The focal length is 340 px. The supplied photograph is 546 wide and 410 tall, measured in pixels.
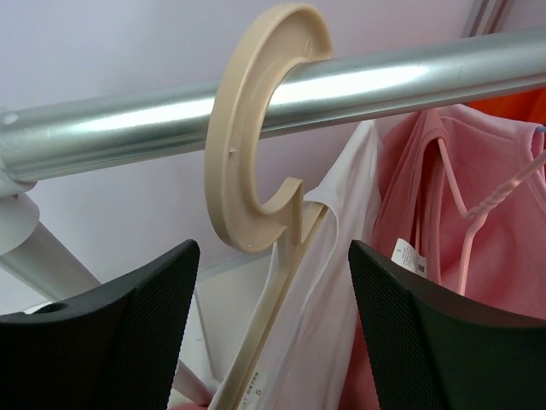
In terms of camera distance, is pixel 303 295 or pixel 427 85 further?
pixel 303 295

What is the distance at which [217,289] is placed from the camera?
61.1cm

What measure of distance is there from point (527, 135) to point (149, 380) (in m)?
0.308

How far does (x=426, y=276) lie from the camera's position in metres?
0.265

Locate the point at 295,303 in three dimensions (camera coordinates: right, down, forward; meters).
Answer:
(0.011, 0.059, 0.205)

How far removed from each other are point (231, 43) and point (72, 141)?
0.965 ft

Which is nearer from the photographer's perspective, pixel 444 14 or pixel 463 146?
pixel 463 146

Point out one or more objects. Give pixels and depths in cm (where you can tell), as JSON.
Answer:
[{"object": "metal rail", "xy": [384, 81], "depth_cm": 9.8}, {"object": "beige hanger", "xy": [226, 162]}]

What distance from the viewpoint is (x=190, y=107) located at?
8.8cm

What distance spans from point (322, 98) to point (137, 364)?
0.293ft

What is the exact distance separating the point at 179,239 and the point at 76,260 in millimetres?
397

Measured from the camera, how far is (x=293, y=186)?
0.136 m

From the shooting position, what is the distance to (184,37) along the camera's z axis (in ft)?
1.037

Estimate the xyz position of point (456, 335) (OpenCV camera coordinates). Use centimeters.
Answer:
(3.4, 2.4, 6.3)

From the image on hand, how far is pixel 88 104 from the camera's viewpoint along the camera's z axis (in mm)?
88

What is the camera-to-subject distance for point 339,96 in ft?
0.320

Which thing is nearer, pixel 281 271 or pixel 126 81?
pixel 281 271

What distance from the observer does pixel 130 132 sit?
0.289 ft
